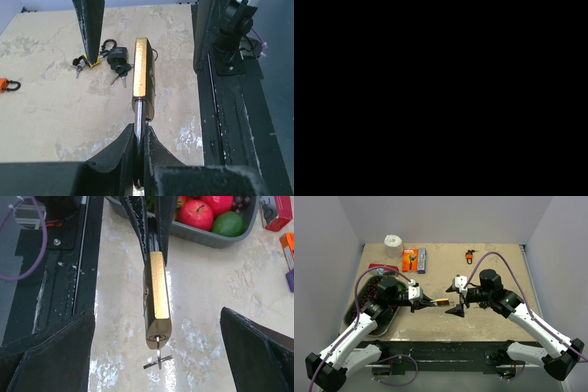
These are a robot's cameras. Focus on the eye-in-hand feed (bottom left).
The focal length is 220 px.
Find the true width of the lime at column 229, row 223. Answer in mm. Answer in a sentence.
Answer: Side to side, the width of the lime at column 229, row 223 is about 70 millimeters.
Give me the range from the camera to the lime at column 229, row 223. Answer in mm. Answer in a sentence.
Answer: From the look of it, the lime at column 229, row 223 is 463 millimeters from the camera.
